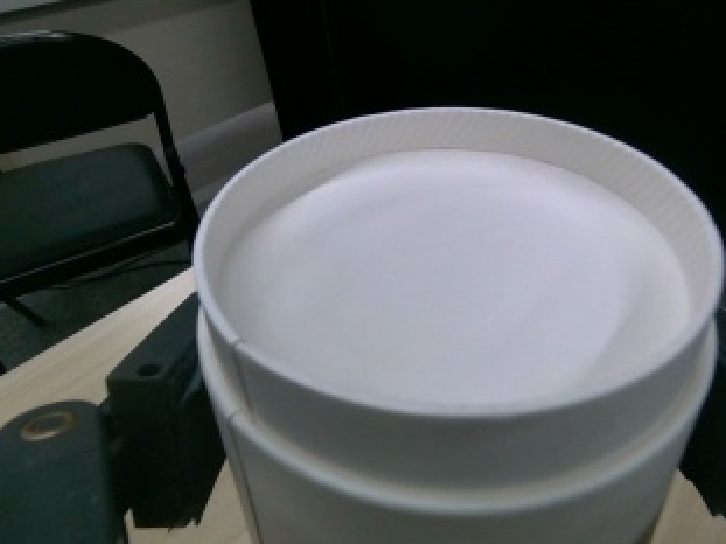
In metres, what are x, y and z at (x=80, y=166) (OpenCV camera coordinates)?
(-0.593, -0.221, 1.093)

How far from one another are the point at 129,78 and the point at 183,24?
0.737 m

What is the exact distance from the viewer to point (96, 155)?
3.703 feet

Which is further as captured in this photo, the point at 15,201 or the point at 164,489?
the point at 15,201

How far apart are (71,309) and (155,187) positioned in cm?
62.4

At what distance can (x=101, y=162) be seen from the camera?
1107 millimetres

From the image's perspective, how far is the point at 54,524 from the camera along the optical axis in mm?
52

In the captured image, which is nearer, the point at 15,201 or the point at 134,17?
the point at 15,201

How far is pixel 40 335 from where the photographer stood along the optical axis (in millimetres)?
1368

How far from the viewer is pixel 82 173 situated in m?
1.073

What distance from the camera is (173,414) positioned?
70mm

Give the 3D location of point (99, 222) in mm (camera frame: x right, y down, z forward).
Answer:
(-481, -90, 948)

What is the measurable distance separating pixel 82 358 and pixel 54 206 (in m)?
0.727

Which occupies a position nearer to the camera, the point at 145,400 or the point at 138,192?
the point at 145,400

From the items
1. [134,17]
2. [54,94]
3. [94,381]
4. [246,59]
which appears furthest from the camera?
[246,59]

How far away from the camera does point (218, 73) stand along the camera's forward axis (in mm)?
1541

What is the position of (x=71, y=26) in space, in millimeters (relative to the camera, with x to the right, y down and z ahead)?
(-682, -575, 1216)

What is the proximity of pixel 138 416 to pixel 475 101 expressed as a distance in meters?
1.244

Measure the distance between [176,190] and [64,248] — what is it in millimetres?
221

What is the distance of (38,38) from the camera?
671mm

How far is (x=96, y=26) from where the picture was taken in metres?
1.250

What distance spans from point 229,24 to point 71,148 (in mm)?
565

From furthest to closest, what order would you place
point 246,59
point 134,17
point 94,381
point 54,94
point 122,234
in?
1. point 246,59
2. point 134,17
3. point 122,234
4. point 54,94
5. point 94,381
